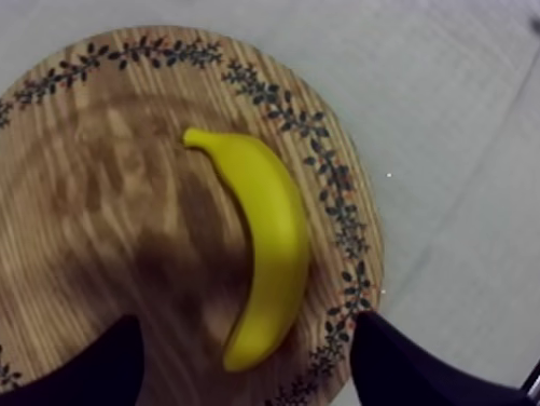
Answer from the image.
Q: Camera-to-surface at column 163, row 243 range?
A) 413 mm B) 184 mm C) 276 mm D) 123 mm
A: C
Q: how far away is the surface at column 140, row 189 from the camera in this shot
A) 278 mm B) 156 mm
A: A
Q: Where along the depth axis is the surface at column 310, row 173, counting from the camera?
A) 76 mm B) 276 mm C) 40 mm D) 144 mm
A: B
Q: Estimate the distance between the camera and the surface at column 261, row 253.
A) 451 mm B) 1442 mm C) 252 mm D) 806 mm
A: C
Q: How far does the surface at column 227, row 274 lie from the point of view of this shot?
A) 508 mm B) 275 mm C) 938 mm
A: B
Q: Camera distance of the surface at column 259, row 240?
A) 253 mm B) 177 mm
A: A
